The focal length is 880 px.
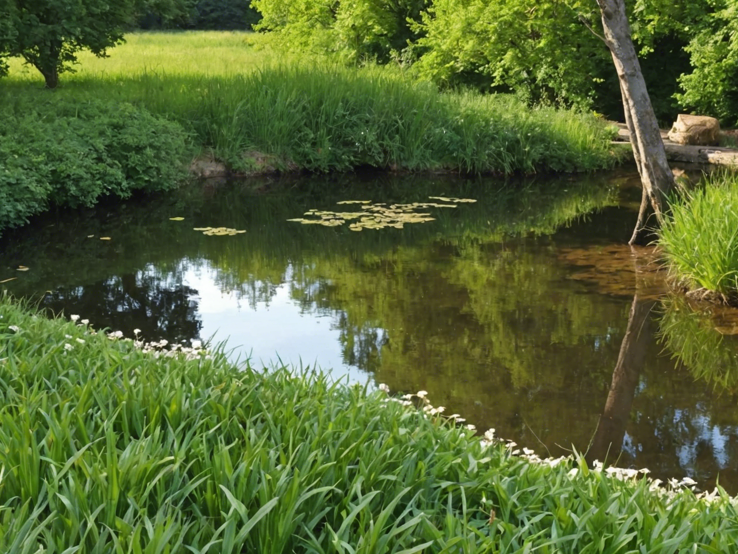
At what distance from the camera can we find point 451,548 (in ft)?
8.04

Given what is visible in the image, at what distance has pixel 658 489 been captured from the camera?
356cm

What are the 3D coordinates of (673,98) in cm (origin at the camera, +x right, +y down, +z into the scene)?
(693, -406, 1971)

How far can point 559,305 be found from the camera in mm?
7555

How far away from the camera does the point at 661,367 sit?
619 cm

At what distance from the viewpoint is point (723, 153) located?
1539cm

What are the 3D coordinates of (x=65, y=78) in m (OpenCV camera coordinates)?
(-5.70, -3.73, 16.61)

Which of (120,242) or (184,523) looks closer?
(184,523)

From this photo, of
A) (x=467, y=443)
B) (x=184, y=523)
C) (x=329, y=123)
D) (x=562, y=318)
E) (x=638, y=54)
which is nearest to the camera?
(x=184, y=523)

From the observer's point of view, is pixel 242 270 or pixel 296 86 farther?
pixel 296 86

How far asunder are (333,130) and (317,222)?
415cm

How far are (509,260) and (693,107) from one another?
1247 cm

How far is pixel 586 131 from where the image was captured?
51.9ft

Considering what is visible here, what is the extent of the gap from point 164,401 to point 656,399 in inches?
137

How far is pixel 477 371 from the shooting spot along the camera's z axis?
6.00 m

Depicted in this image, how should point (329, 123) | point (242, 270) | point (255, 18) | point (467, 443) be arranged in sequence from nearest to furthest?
point (467, 443) < point (242, 270) < point (329, 123) < point (255, 18)

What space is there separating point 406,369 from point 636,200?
7838mm

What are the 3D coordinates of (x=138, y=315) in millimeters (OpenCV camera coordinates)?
(-1907, 317, 7310)

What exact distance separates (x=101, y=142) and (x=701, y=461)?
344 inches

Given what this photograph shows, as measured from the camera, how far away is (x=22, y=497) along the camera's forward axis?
2649 millimetres

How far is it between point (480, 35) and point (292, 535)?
17.6 metres

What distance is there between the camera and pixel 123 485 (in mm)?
2654

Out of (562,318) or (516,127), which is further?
(516,127)
